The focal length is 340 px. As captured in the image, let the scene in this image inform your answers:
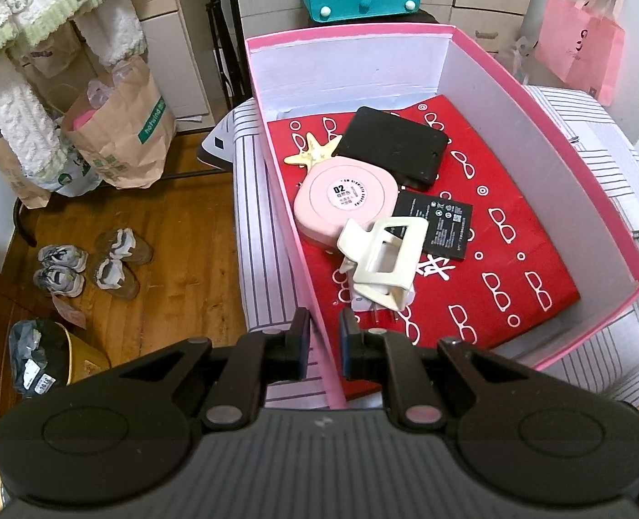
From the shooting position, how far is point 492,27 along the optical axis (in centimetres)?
92.1

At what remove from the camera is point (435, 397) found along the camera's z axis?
6.5 centimetres

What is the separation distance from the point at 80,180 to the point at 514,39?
168.1 centimetres

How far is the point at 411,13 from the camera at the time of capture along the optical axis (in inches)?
28.97

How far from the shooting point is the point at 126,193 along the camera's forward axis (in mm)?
1152

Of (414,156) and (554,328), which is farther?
(414,156)

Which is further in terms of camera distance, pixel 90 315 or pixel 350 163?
pixel 90 315

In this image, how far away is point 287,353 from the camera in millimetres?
98

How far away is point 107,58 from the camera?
749 millimetres

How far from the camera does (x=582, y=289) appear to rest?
0.204 meters

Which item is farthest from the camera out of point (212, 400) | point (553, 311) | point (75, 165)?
point (75, 165)

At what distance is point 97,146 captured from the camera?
2.442 ft

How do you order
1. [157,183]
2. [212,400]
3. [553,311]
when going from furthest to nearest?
1. [157,183]
2. [553,311]
3. [212,400]

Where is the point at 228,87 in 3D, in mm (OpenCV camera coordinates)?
(-370, -686, 1206)

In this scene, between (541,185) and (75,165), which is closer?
(541,185)

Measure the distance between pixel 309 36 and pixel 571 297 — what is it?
0.305 m

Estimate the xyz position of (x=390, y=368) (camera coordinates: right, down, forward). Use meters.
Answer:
(0.018, 0.027, 0.081)

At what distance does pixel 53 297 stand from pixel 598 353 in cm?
121.2

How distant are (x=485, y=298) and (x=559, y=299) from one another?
6.4 centimetres

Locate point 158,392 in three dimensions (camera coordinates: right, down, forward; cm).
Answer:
(-3.5, 2.9, 6.4)

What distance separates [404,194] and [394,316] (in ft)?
0.332

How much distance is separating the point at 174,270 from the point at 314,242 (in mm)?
889

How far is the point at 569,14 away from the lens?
60.4cm
